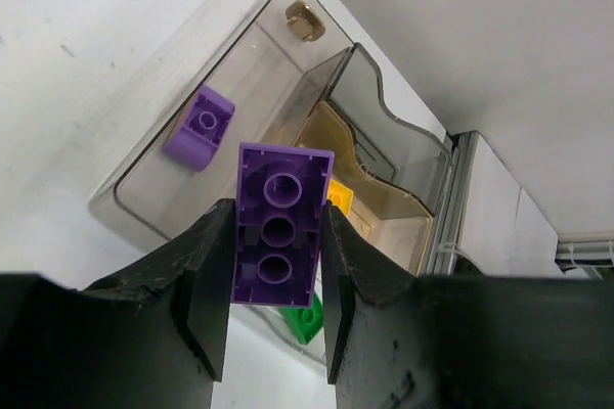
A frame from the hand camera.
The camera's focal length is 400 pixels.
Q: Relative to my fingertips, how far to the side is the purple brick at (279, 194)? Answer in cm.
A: 0.1 centimetres to the right
